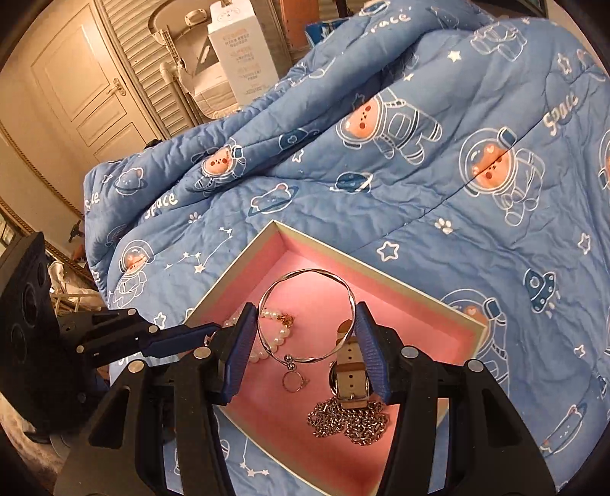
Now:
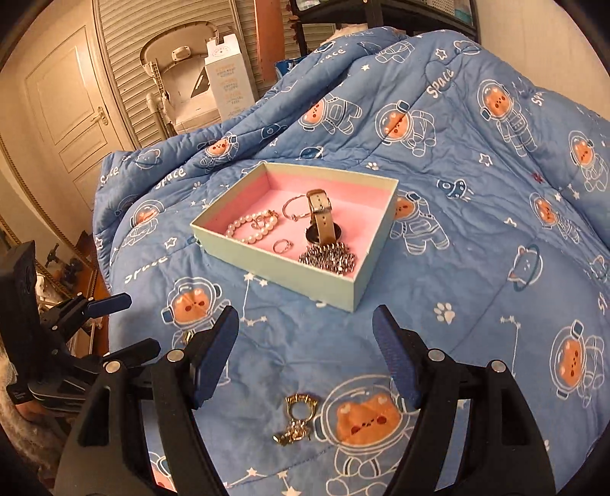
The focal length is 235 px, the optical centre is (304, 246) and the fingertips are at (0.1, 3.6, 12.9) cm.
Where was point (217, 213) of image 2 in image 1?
[213, 303]
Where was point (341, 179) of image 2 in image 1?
[393, 287]
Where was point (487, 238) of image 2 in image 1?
[548, 387]
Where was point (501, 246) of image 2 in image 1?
[557, 401]
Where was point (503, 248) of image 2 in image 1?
[557, 405]
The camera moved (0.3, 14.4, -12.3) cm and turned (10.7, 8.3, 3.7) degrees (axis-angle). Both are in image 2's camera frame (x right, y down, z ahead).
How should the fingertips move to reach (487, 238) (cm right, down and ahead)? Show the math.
In image 1: (548, 387)
Lens distortion: too large to triangulate
Depth: about 21.8 cm
Right of the camera: about 21.8 cm
Down from the camera: about -0.9 cm
Offset = (right, down, depth) - fingertips = (21.8, -0.9, 21.8) - (0.1, 3.6, 12.9) = (21.7, -4.5, 8.9) cm
Is that point where the fingertips would close? no
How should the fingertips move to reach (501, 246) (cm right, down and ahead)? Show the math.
In image 1: (557, 401)
Lens distortion: too large to triangulate
Depth: about 20.1 cm
Right of the camera: about 22.9 cm
Down from the camera: about 0.1 cm
Offset = (right, down, depth) - fingertips = (22.9, 0.1, 20.1) - (0.1, 3.6, 12.9) = (22.8, -3.5, 7.2) cm
Is that point where the fingertips would close? no
